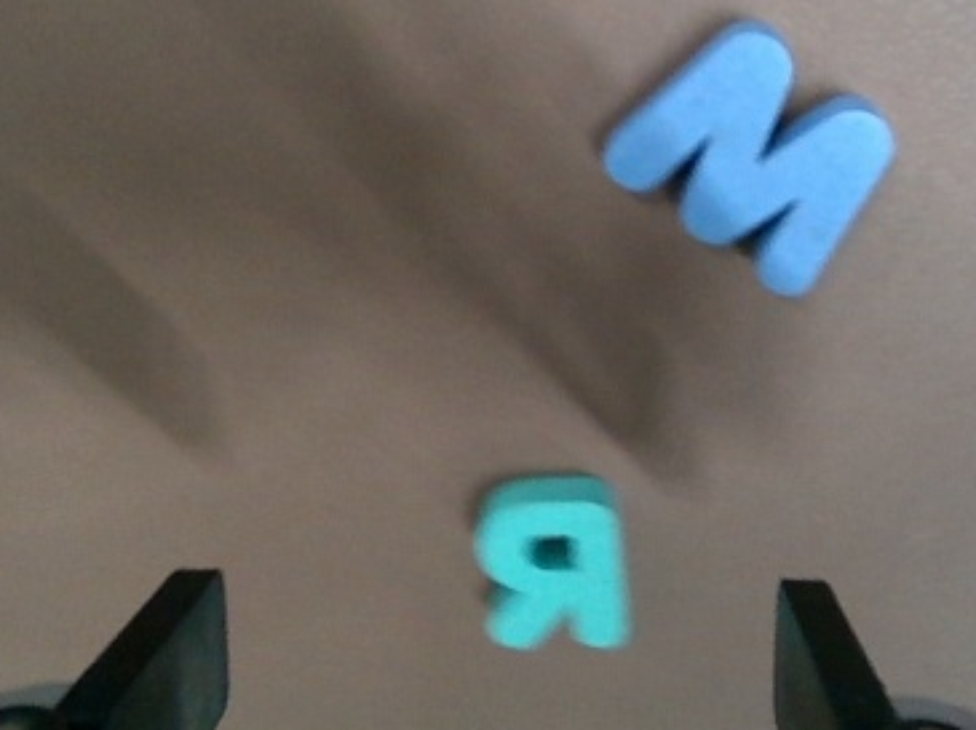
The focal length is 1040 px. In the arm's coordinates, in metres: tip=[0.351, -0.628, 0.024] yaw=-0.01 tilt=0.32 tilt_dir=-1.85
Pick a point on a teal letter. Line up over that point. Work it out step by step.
Teal letter: at (560, 562)
Going straight down, the gripper lands at: (519, 545)
Offset right in the picture ≈ 0.006 m
Offset up in the picture ≈ -0.005 m
Picture right, in the arm's axes = (cos(yaw), sin(yaw)) = (cos(-0.01), sin(-0.01)) = (1.000, -0.010)
Picture up, in the arm's axes = (-sin(yaw), cos(yaw)) = (0.010, 1.000)
Move = offset right * picture right + offset up * picture up = 0.006 * (1.000, -0.010) + (-0.005) * (0.010, 1.000) = (0.006, -0.005) m
Goal = tip + move = (0.351, -0.628) + (0.006, -0.005) = (0.357, -0.633) m
Distance to move = sqrt(0.006^2 + (-0.005)^2) = 0.008 m
Already lined up (within 0.02 m)? 0.008 < 0.02, so yes
